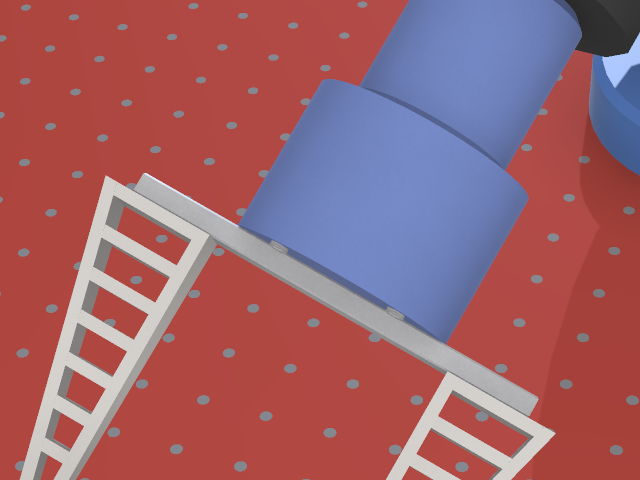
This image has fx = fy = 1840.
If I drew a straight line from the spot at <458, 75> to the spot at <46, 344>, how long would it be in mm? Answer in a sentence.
I'd say 338 millimetres.
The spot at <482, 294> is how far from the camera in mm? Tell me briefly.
Looks like 774 millimetres.
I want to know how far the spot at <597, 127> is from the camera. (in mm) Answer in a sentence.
That's 837 millimetres.
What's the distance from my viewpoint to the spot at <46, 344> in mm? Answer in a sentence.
I'd estimate 761 millimetres.
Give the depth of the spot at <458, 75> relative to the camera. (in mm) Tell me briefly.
Approximately 470 millimetres.
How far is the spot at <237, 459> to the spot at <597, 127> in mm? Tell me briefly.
Approximately 242 millimetres.
